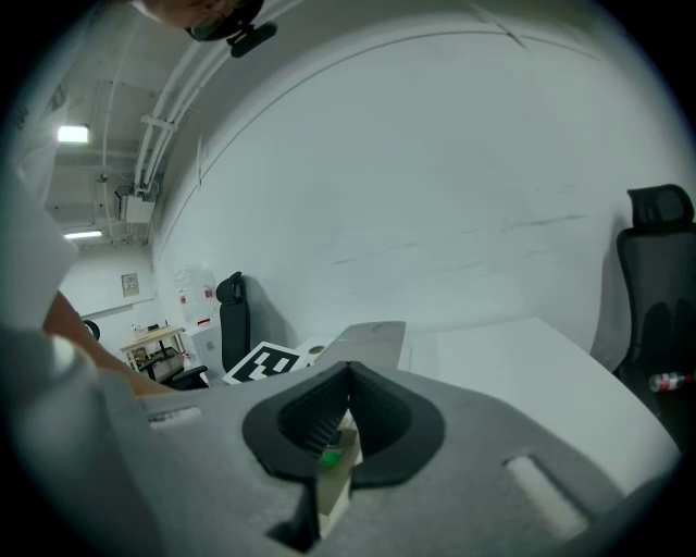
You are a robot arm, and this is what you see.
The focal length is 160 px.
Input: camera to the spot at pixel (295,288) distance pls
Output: 75 centimetres.
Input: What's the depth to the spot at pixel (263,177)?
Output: 74 centimetres.
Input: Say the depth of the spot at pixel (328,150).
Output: 58 centimetres.
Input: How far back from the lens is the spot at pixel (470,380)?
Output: 27 centimetres.
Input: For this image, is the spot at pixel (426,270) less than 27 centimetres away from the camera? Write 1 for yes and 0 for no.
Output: 0
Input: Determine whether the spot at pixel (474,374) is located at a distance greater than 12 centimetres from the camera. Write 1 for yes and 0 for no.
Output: 1
